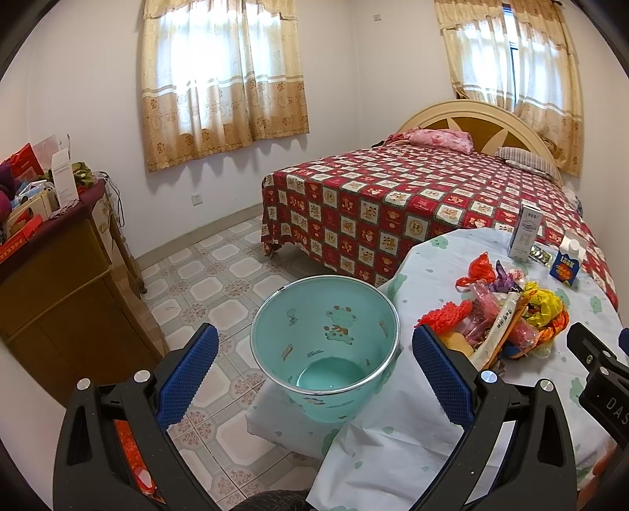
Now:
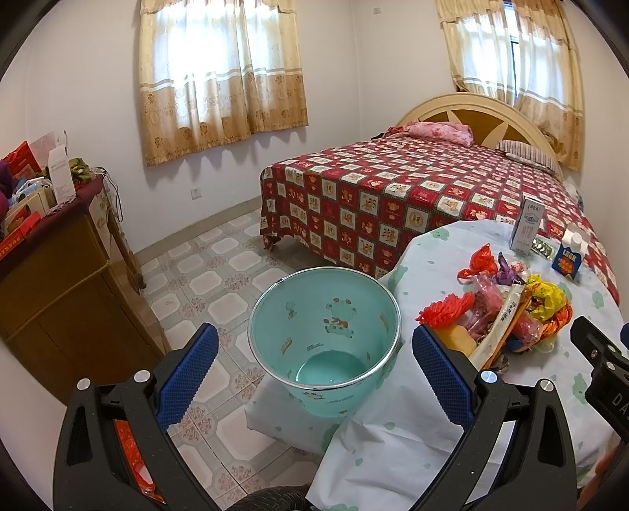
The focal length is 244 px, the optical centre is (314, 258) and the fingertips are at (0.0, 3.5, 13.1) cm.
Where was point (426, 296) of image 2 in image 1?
[424, 304]
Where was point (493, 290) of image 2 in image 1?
[490, 298]
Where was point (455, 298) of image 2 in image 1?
[452, 305]
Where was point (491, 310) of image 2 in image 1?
[488, 317]
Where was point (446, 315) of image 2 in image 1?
[443, 322]
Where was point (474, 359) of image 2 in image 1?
[473, 362]
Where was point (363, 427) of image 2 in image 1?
[363, 431]
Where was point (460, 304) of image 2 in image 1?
[458, 311]
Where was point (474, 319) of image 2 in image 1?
[471, 326]
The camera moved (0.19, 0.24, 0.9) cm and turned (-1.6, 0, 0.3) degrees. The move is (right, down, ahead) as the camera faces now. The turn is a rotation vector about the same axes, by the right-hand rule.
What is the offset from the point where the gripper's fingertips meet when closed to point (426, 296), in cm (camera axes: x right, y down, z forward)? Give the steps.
In image 1: (424, 304)
Lens distortion: small
Without the rotation = (424, 304) rotated by (1.6, 0, -0.3) degrees = (424, 296)
Disparity in x = 424 - 426 = -2 px, too small to triangulate
Estimated depth: about 33.8 cm
Right of the camera: about 17.0 cm
Down from the camera: about 5.7 cm
From the fingertips = (right, down, depth) - fingertips = (17.0, 5.7, 33.8) - (0.0, 3.5, 13.1) = (17.0, 2.2, 20.7) cm
If I closed now, would that point be between the fingertips? no
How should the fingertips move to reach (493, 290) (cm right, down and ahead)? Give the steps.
In image 1: (490, 298)
Lens distortion: too large to triangulate
Estimated depth: about 24.7 cm
Right of the camera: about 22.8 cm
Down from the camera: about 4.1 cm
From the fingertips = (right, down, depth) - fingertips = (22.8, 4.1, 24.7) - (0.0, 3.5, 13.1) = (22.8, 0.6, 11.6) cm
If I closed now, would that point be between the fingertips? no
